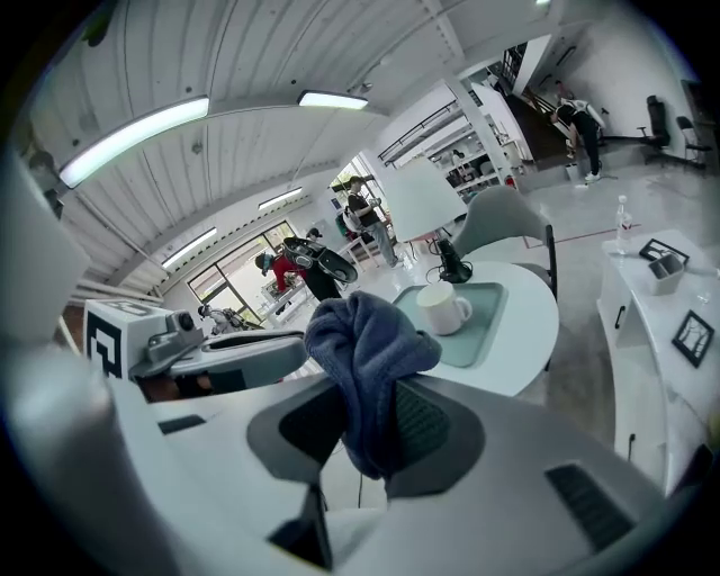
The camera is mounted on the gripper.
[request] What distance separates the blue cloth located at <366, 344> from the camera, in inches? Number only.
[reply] 3.8
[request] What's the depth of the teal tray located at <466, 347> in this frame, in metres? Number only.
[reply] 0.288
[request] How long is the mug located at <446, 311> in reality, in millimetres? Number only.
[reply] 113
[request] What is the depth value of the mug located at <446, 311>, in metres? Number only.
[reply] 0.314
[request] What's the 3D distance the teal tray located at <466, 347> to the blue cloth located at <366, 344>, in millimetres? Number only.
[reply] 285
